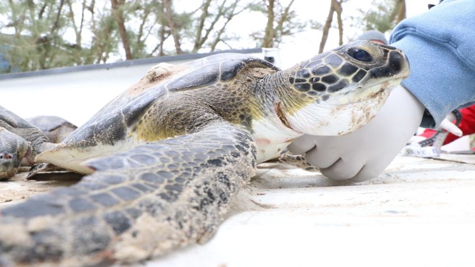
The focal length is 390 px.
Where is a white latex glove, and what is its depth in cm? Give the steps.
Pixel: (364, 141)
Edges: (316, 166), (423, 111)
Size in pixels = √((423 − 316)² + (166 − 111)²) = 120 px
True size ≈ 11.0 cm
Distance = focal length × true size / size in pixels = 390 × 11.0 / 120 = 35.8 cm
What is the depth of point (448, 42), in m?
0.369
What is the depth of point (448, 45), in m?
0.370
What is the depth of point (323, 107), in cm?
30.4
